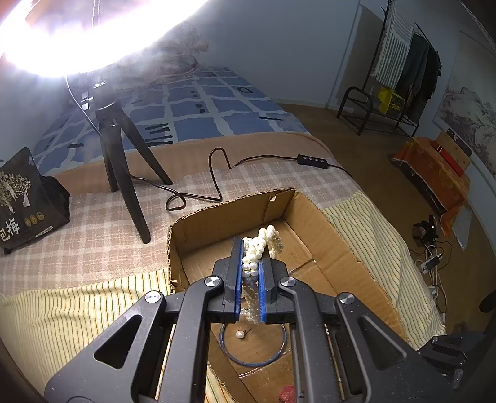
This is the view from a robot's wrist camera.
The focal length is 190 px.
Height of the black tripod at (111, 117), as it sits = 180 millimeters.
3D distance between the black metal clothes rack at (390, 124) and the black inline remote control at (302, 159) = 2725 millimeters.
